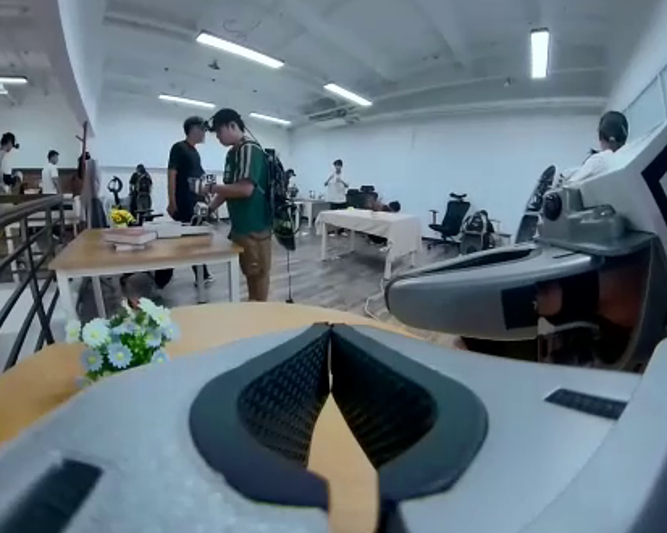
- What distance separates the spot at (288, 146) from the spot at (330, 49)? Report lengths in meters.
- 3.145 m
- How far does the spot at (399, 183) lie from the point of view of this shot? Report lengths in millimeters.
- 4932 mm
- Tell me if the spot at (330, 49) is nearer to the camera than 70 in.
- no
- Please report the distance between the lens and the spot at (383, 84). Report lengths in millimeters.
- 4234 mm
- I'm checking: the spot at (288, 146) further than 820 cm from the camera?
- no
